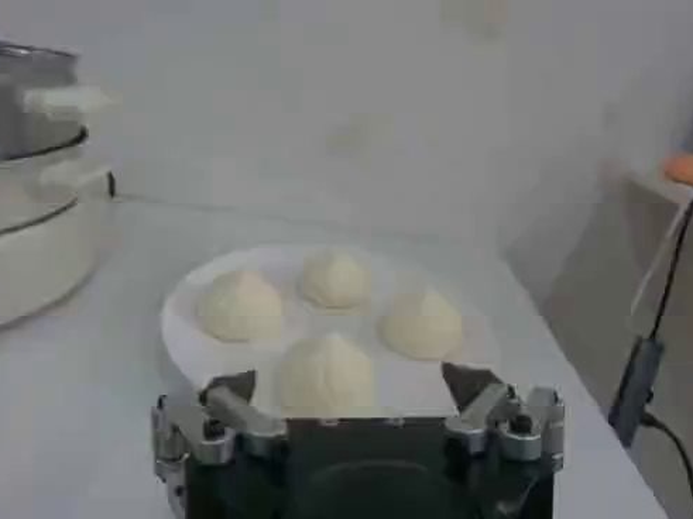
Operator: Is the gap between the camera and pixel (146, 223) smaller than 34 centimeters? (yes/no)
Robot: No
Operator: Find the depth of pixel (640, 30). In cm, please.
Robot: 62.8
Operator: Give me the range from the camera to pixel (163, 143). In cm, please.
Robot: 68.3
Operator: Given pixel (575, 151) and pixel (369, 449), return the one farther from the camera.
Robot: pixel (575, 151)
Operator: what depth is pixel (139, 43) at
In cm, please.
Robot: 62.5
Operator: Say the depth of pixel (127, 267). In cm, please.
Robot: 55.5
